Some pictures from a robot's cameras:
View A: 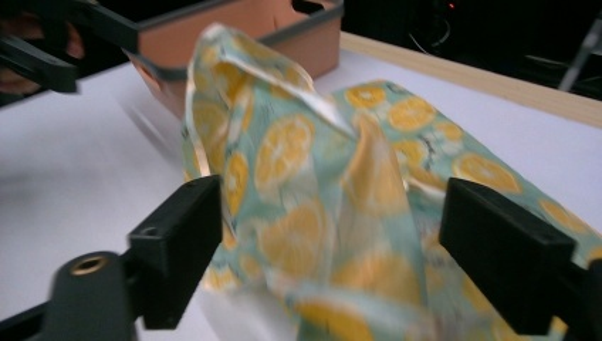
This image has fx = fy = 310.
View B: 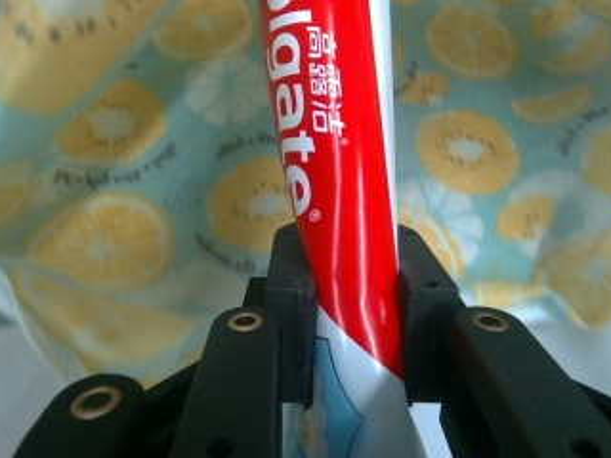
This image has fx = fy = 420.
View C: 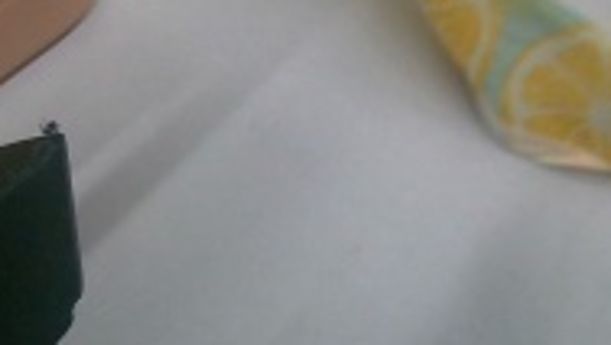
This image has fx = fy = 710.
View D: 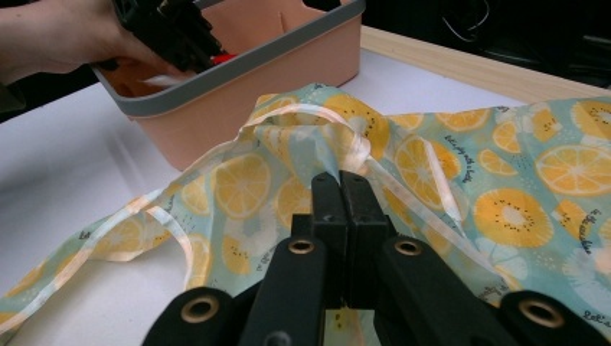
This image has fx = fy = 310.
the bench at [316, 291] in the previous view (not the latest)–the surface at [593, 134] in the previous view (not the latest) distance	8 cm
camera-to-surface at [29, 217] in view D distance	31 cm
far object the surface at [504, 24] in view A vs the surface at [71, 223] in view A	The surface at [504, 24] in view A
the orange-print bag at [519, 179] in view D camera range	24 cm
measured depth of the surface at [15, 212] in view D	32 cm
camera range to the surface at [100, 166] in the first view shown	36 cm
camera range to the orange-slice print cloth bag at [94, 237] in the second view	16 cm
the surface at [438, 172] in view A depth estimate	26 cm
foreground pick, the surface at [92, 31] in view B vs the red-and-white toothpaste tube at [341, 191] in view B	The red-and-white toothpaste tube at [341, 191] in view B
